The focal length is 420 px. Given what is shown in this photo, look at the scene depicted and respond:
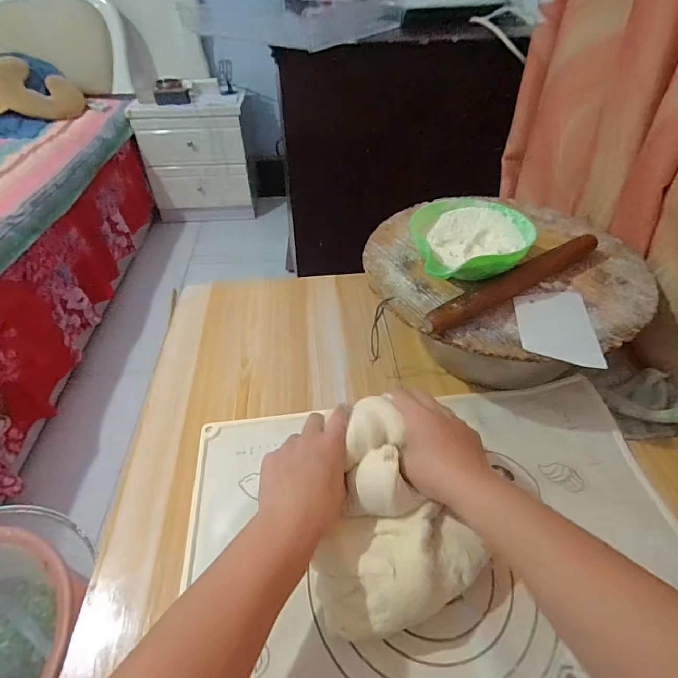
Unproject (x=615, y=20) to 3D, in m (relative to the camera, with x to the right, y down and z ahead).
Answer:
(0.372, -0.429, 0.564)

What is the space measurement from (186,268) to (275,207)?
0.616 m

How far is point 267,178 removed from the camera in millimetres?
2138

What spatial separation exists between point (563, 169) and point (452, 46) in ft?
1.158

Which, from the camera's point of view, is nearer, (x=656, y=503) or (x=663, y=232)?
(x=656, y=503)

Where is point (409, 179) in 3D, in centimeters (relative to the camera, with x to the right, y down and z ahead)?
(17.4, -39.3, 103.0)

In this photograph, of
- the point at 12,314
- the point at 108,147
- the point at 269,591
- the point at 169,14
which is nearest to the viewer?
the point at 269,591

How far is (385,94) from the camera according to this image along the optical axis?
928 mm

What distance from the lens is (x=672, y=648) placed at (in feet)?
0.800

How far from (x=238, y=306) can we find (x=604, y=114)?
0.626 meters

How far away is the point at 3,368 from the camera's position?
985 mm

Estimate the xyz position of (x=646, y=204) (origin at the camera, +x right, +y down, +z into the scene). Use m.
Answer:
(0.408, -0.178, 0.556)

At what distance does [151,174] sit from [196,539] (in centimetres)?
190.2

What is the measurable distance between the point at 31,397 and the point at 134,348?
0.340 m

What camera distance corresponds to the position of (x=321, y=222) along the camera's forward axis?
111.5 centimetres

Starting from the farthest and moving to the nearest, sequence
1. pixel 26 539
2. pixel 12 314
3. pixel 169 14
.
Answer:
pixel 169 14, pixel 12 314, pixel 26 539

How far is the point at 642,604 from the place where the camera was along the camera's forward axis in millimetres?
263

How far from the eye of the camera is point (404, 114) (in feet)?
3.120

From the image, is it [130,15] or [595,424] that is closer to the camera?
[595,424]

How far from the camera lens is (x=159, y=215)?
2044mm

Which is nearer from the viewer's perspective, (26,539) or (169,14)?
(26,539)

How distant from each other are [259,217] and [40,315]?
1.139 m

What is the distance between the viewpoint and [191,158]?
1871 mm
